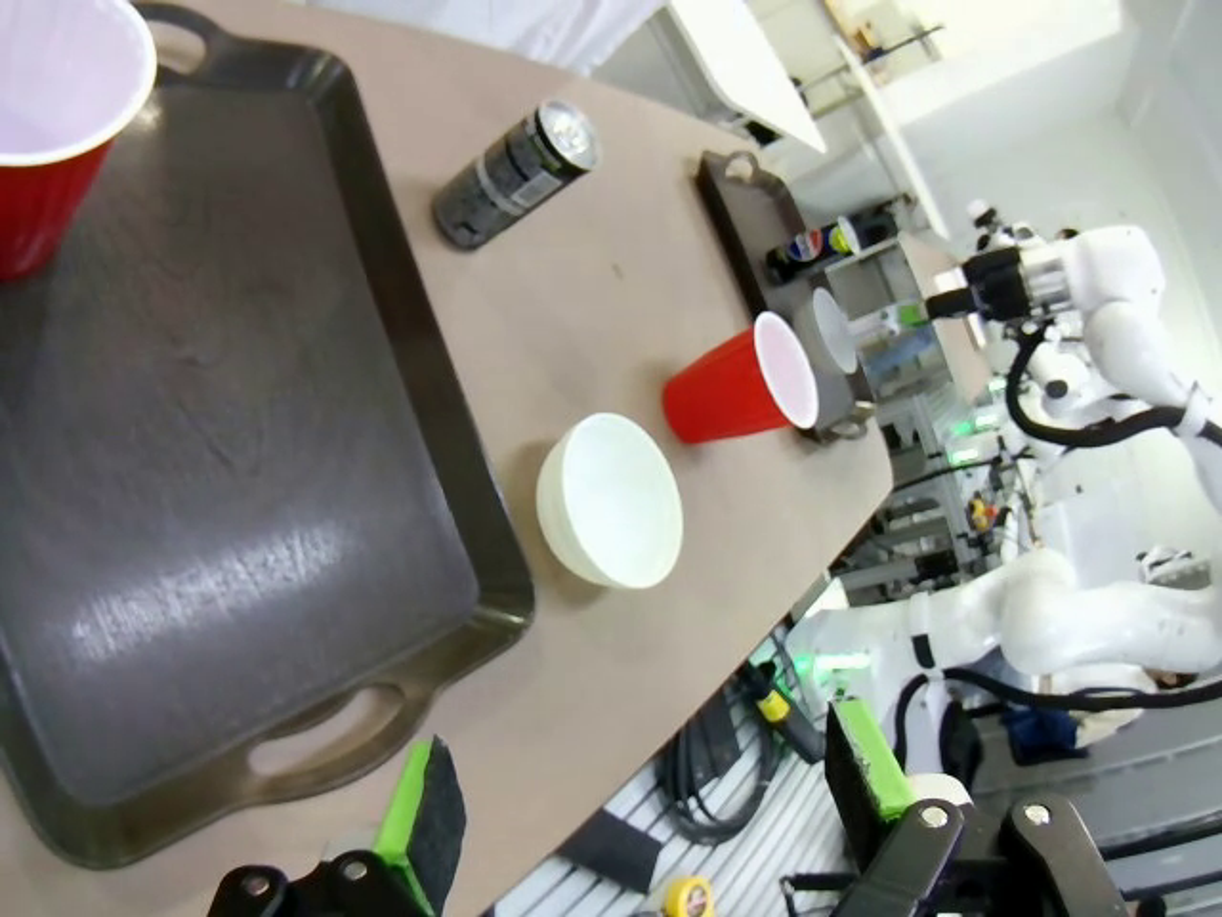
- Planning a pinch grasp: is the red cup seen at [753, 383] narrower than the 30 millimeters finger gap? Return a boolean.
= False
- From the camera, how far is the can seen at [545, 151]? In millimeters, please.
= 373
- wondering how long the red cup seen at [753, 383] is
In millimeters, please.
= 128
